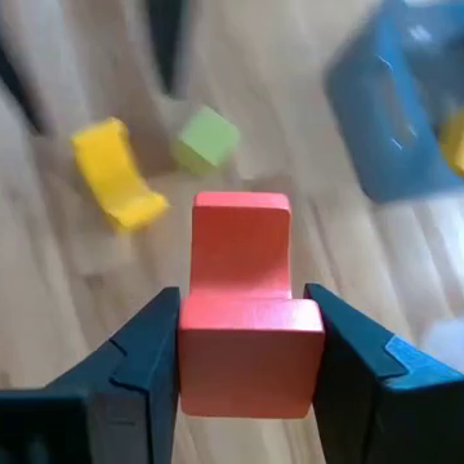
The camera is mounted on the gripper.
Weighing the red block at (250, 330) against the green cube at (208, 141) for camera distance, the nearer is the red block.
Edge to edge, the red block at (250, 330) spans 2.8 centimetres.
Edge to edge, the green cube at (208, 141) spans 3.2 centimetres.
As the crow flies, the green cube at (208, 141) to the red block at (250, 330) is 19.6 centimetres.
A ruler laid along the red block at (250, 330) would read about 5.3 centimetres.
